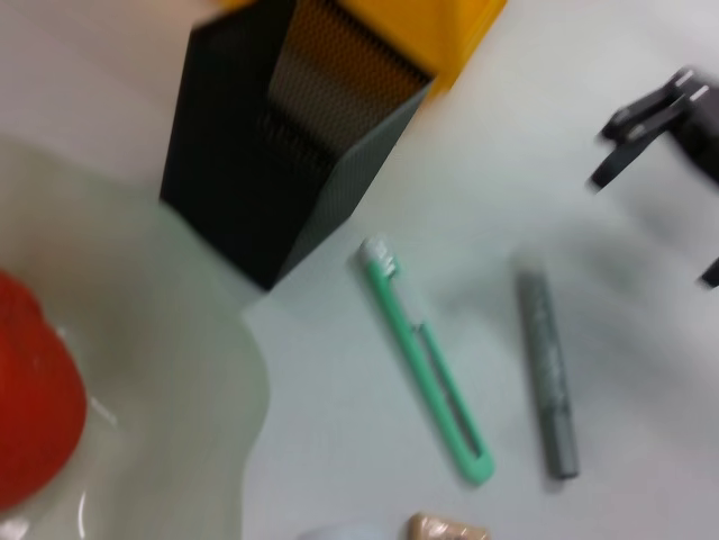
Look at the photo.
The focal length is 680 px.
> If you stretched a string from the surface at 392,320 straight to the surface at 371,167, how long would it be (centimetres)? Return JSON.
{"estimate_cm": 8.0}
> Camera-to-surface at 267,438 range (centimetres)? Return JSON.
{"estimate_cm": 29.5}
> distance camera the surface at 392,320
In centimetres, please. Return JSON.
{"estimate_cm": 34.5}
> Report the depth value at the surface at 371,167. In centimetres, please. Return JSON.
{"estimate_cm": 31.1}
> Which is nearer in depth, the surface at 78,232 or the surface at 28,134? Return JSON.
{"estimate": "surface at 78,232"}
> Compute the depth of the surface at 379,141 in camera coordinates. In centimetres, please. Return JSON.
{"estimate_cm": 28.6}
> Work out how far the surface at 379,141 is from the surface at 267,438. In centimetres, please. Return JSON.
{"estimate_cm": 13.5}
> What's the depth of the surface at 355,424 in this frame (centimetres)? Return JSON.
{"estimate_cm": 31.2}
